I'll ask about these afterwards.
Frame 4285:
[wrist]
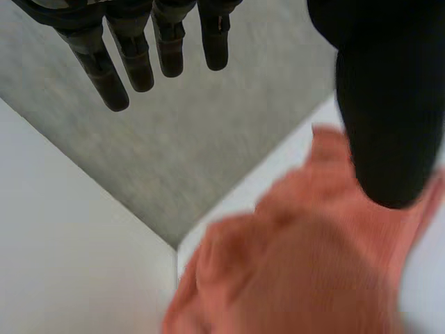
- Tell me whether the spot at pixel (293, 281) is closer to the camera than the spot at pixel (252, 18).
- yes
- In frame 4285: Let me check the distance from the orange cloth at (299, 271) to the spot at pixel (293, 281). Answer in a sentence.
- The 3D distance between the orange cloth at (299, 271) and the spot at pixel (293, 281) comes to 8 mm.
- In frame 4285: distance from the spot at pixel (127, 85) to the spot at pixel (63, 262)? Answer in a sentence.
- The direct distance between the spot at pixel (127, 85) and the spot at pixel (63, 262) works out to 316 mm.
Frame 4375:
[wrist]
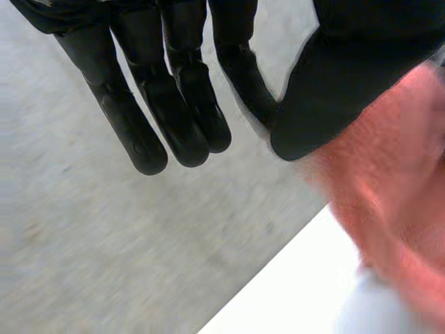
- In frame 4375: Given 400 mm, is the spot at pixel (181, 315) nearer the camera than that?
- no
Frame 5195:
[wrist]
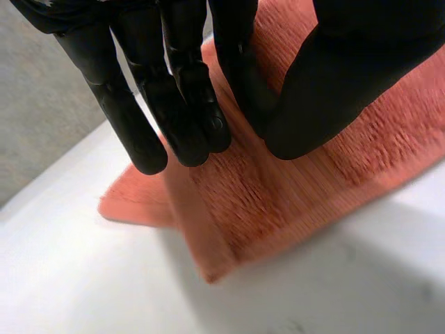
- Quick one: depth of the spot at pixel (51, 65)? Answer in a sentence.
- The scene depth at the spot at pixel (51, 65) is 504 mm.
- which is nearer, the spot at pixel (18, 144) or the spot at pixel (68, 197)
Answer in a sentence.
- Between the spot at pixel (68, 197) and the spot at pixel (18, 144), the nearer to the camera turns out to be the spot at pixel (68, 197).
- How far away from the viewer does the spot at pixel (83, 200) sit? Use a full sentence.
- The distance from the camera to the spot at pixel (83, 200) comes out to 283 mm.
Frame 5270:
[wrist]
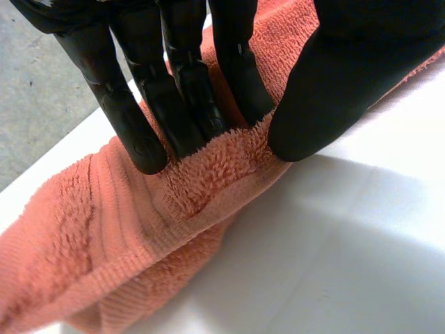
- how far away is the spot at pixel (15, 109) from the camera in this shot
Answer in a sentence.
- In this image, the depth of the spot at pixel (15, 109) is roughly 463 mm.
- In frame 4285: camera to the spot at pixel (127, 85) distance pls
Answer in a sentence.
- The spot at pixel (127, 85) appears at a camera distance of 491 mm.
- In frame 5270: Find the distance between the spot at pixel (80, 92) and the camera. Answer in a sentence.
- From the lens, the spot at pixel (80, 92) is about 515 mm away.
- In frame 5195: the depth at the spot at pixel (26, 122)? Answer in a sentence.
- The camera sees the spot at pixel (26, 122) at a depth of 511 mm.
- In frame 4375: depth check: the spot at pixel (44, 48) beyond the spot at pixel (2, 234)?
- yes
